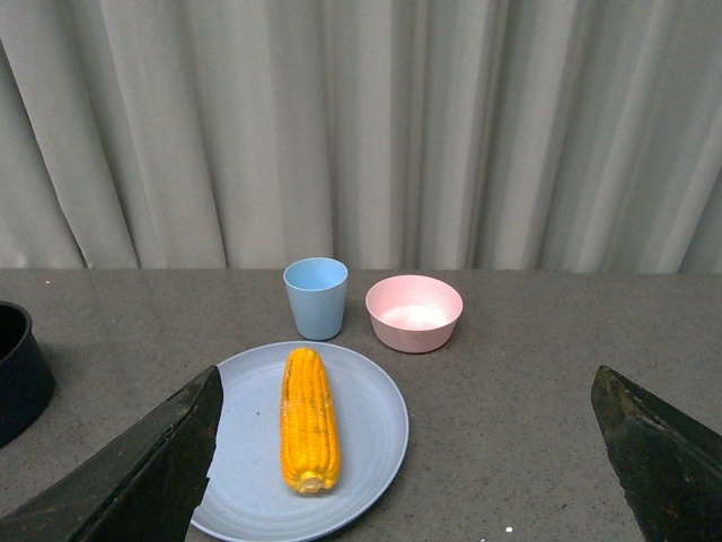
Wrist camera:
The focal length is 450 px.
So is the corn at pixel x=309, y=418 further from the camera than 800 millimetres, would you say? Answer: nope
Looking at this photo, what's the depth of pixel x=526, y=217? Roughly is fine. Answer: It's 677 millimetres away.
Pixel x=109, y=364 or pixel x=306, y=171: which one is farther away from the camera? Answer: Farther: pixel x=306, y=171
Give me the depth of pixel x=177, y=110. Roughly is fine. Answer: Maybe 587 millimetres.
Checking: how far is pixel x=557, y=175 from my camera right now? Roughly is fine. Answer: It's 676 millimetres away.
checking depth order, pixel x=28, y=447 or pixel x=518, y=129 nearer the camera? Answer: It's pixel x=28, y=447.
